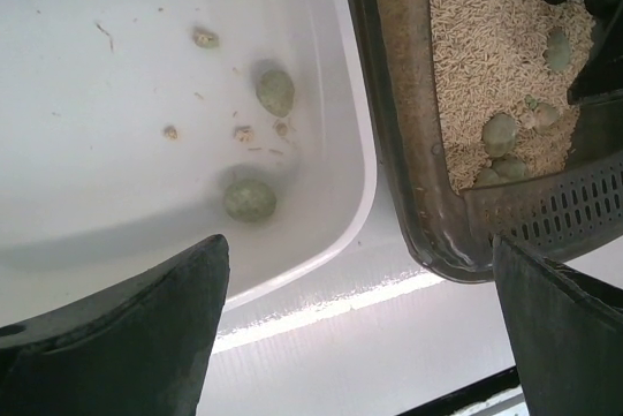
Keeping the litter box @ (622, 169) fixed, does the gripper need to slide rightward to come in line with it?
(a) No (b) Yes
b
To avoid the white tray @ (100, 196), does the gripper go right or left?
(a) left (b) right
b
